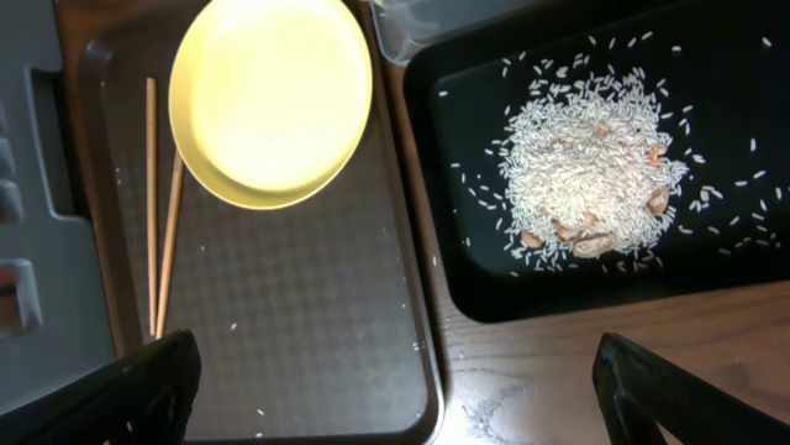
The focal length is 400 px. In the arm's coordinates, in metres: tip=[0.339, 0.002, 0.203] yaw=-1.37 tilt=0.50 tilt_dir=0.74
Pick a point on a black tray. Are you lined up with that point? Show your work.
Black tray: at (728, 265)
Spot straight below the gripper: (469, 266)
Offset right in the image ≈ 0.163 m
Offset up in the image ≈ 0.008 m
Image right, in the arm's axes = (cos(yaw), sin(yaw)) = (cos(-1.37), sin(-1.37)) = (0.199, -0.980)
Image up, in the arm's axes = (-sin(yaw), cos(yaw)) = (0.980, 0.199)
Move = offset right × image right + offset up × image up = 0.163 × (0.199, -0.980) + 0.008 × (0.980, 0.199) = (0.040, -0.158) m
New position = tip + move = (0.339, 0.002) + (0.040, -0.158) = (0.379, -0.156) m
Distance to move = √(0.040² + (-0.158)²) = 0.163 m
Lined up (within 0.02 m)? 0.163 ≥ 0.02, so no
